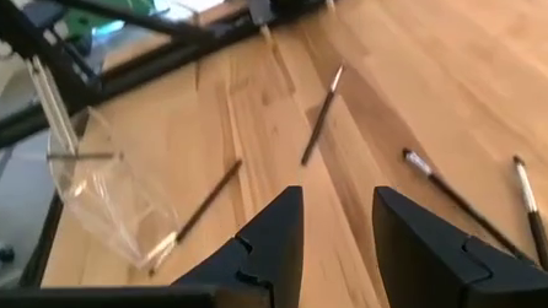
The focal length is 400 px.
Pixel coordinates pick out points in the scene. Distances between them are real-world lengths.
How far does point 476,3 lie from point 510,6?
42mm

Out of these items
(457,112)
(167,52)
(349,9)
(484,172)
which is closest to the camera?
(484,172)

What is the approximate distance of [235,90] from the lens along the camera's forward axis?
530mm

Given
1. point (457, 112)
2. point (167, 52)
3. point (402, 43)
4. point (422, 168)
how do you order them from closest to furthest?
point (422, 168) → point (457, 112) → point (402, 43) → point (167, 52)

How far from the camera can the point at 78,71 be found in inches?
25.08

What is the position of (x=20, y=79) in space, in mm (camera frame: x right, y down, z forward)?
(-2098, -627, 3408)

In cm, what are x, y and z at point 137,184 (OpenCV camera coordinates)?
(-15.7, 3.5, 47.5)

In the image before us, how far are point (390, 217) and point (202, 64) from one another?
56.5cm

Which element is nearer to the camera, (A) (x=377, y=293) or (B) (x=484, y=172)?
(A) (x=377, y=293)

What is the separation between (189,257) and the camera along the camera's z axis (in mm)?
376

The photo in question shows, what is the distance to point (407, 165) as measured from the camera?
1.129 feet

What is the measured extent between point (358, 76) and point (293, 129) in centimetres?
10.0

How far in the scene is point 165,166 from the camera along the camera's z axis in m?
0.48

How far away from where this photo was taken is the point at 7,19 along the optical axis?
0.54 m

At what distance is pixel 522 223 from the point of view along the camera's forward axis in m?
0.27

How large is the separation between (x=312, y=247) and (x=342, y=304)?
0.06 m

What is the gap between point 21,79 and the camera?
3403 millimetres

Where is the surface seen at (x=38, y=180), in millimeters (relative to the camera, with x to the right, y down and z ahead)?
(-1262, 142, 2238)

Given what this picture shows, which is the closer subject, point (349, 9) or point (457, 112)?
point (457, 112)

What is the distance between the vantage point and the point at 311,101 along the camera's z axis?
1.493ft

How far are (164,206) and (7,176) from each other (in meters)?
2.43

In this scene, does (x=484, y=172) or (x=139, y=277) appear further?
(x=139, y=277)

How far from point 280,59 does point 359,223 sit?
288mm
